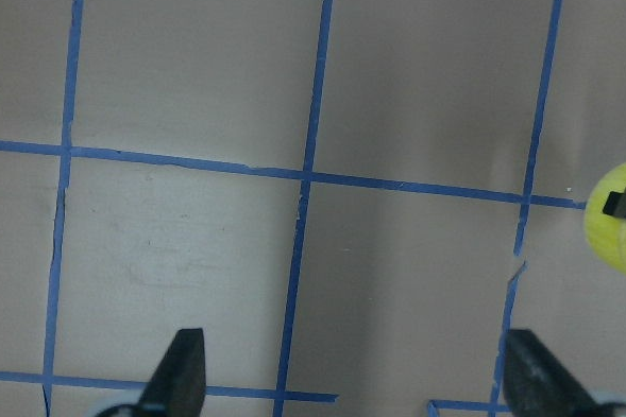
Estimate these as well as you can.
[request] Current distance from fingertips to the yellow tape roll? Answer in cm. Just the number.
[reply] 30.1
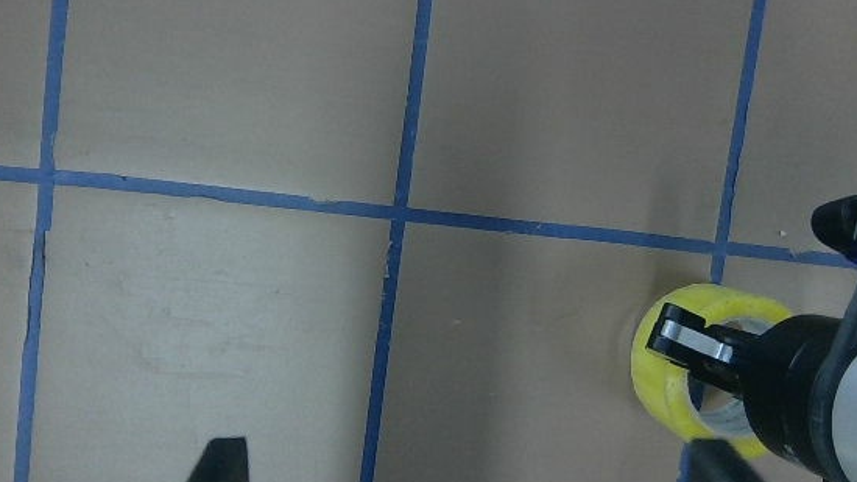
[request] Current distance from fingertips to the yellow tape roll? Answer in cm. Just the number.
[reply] 37.3
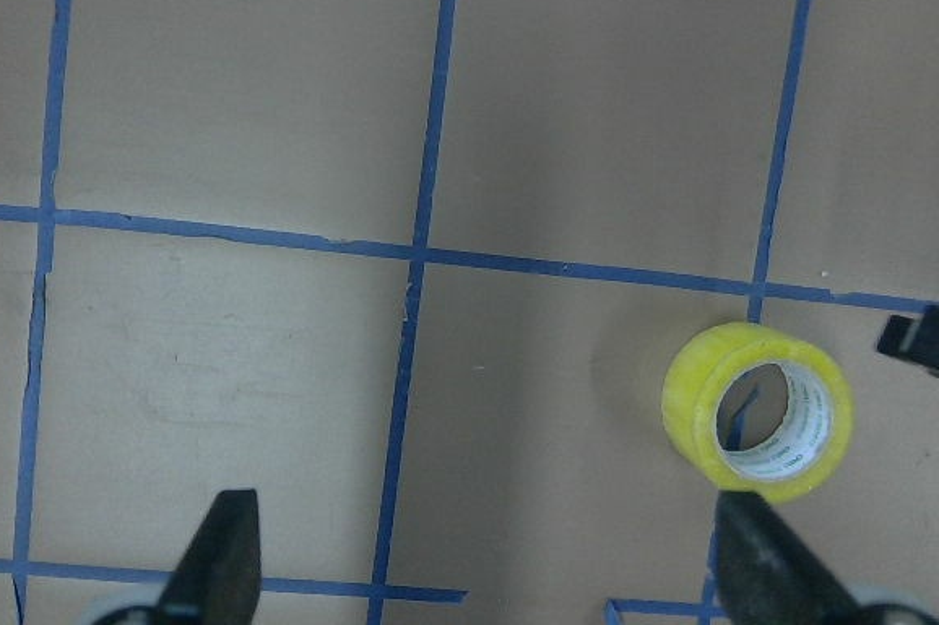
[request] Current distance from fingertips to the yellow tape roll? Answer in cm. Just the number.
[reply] 43.2
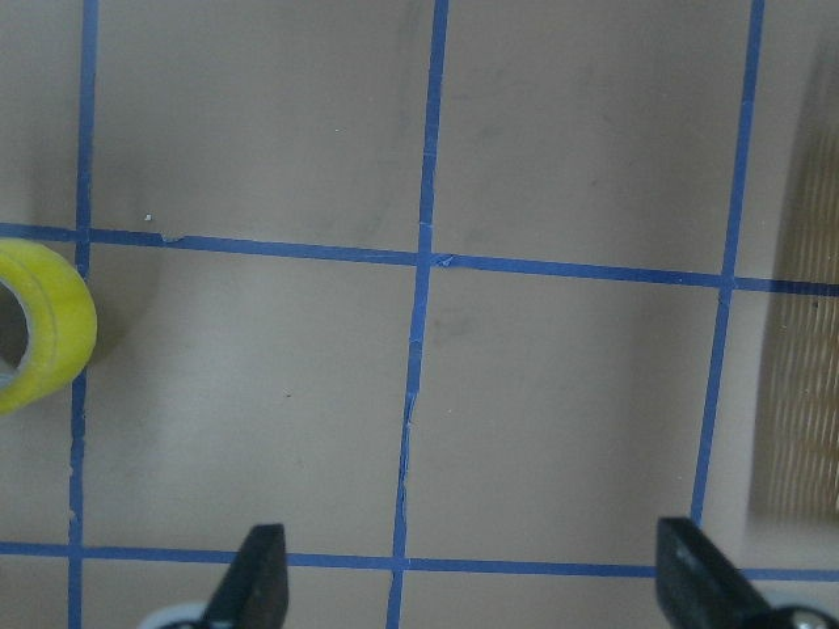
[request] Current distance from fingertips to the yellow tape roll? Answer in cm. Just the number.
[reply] 33.1
